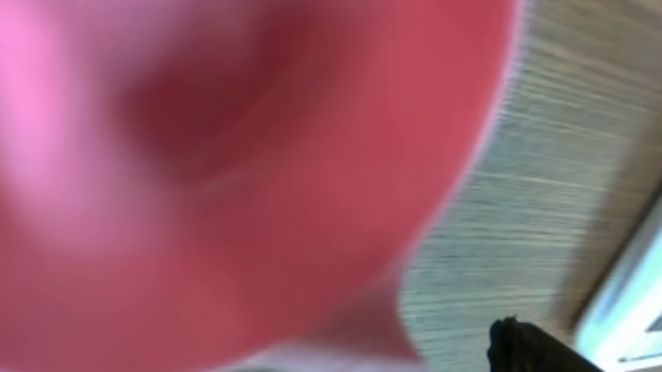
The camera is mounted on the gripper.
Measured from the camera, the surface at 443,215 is 0.131 m away.
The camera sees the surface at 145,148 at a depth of 0.088 m.
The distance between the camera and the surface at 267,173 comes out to 0.098 m.
